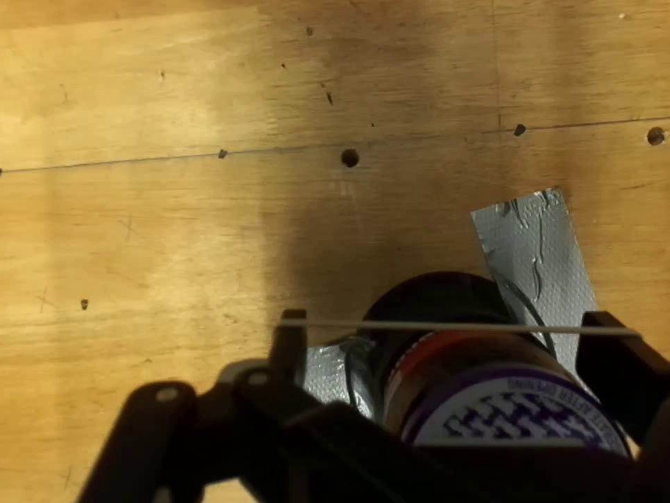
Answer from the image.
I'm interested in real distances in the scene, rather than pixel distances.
spatial distance the point at (x=78, y=286) to the point at (x=181, y=420) - 22 centimetres
the point at (x=256, y=181) distance from viewpoint - 28 centimetres
estimated depth of the point at (x=581, y=458) - 9 centimetres
farther of the point at (x=115, y=29) and the point at (x=181, y=420) - The point at (x=115, y=29)
the point at (x=581, y=458) to the point at (x=256, y=181) straight line - 22 centimetres
depth at the point at (x=251, y=285) - 28 centimetres
depth at the point at (x=378, y=40) - 27 centimetres
the point at (x=78, y=286) depth - 29 centimetres
